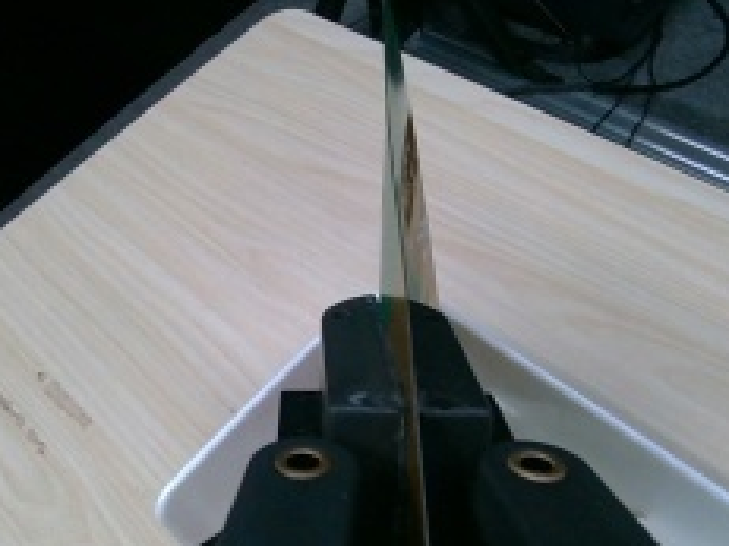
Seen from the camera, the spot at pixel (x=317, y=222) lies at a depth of 39.7 cm.
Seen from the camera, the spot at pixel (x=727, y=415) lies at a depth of 30.9 cm.
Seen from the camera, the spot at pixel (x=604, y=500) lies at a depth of 6.5 cm.
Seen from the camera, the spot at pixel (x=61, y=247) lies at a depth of 41.2 cm.
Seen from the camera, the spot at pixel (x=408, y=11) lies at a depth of 146.5 cm.
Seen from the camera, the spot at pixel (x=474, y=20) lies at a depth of 136.8 cm.
